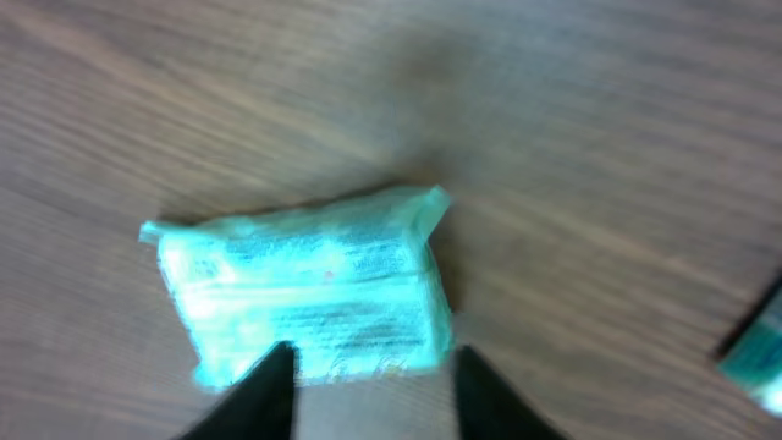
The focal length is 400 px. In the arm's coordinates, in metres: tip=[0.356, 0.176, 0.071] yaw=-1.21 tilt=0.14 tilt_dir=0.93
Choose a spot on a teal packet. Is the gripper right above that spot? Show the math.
Teal packet: at (315, 276)
Going straight down, the gripper lands at: (397, 279)
Gap right in the picture ≈ -0.029 m
Gap up in the picture ≈ -0.002 m
Picture right, in the arm's axes = (cos(yaw), sin(yaw)) = (cos(-1.21), sin(-1.21)) = (0.353, -0.936)
Picture up, in the arm's axes = (-sin(yaw), cos(yaw)) = (0.936, 0.353)
Move = gap right × picture right + gap up × picture up = -0.029 × (0.353, -0.936) + (-0.002) × (0.936, 0.353) = (-0.012, 0.026) m
Goal = tip + move = (0.356, 0.176) + (-0.012, 0.026) = (0.344, 0.202) m
Distance to move = √((-0.012)² + 0.026²) = 0.029 m
Lined up (within 0.02 m)? 0.029 ≥ 0.02, so no
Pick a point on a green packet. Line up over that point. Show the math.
Green packet: at (750, 366)
Going straight down, the gripper lands at: (397, 279)
Gap right in the picture ≈ 0.148 m
Gap up in the picture ≈ -0.049 m
Picture right, in the arm's axes = (cos(yaw), sin(yaw)) = (cos(-1.21), sin(-1.21)) = (0.353, -0.936)
Picture up, in the arm's axes = (-sin(yaw), cos(yaw)) = (0.936, 0.353)
Move = gap right × picture right + gap up × picture up = 0.148 × (0.353, -0.936) + (-0.049) × (0.936, 0.353) = (0.006, -0.156) m
Goal = tip + move = (0.356, 0.176) + (0.006, -0.156) = (0.362, 0.020) m
Distance to move = √(0.006² + (-0.156)²) = 0.156 m
Lined up before moving (within 0.02 m)? 0.156 ≥ 0.02, so no
